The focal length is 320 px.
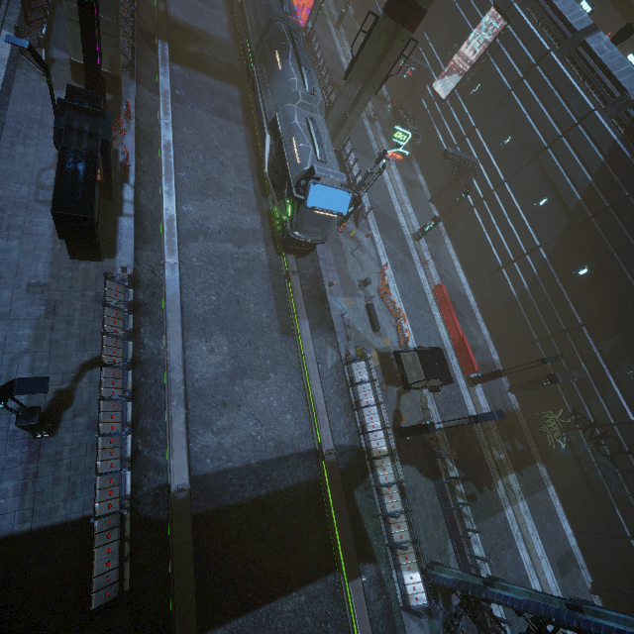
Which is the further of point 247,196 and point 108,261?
point 247,196

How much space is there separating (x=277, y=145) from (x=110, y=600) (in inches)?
810

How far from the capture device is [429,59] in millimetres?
30750

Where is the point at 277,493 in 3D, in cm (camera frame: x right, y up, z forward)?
(-174, -788, 1412)

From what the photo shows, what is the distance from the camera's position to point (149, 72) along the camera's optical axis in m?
20.8

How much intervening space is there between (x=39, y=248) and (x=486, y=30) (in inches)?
1373

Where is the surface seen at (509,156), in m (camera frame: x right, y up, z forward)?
(14.77, 12.34, 24.30)

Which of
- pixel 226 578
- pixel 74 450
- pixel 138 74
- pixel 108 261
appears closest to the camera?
pixel 74 450

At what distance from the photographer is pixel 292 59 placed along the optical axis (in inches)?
836

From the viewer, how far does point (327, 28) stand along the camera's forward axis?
3534 centimetres

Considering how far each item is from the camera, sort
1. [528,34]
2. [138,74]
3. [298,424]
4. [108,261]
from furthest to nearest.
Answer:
[528,34], [138,74], [298,424], [108,261]

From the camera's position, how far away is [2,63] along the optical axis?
15.2 meters

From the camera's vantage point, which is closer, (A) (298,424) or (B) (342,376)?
(A) (298,424)

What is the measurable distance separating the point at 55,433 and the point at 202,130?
1955cm

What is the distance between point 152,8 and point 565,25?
29.6 meters

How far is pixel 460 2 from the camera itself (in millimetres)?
27938

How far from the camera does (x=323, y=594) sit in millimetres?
13336

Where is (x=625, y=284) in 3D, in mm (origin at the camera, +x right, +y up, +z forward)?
(17872, 1865, 18359)

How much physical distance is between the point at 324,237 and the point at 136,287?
31.9 ft

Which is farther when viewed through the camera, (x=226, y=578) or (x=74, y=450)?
(x=226, y=578)

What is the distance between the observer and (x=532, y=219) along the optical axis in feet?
75.0

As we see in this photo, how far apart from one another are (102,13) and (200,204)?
349 inches

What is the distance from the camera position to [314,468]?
15.4 metres
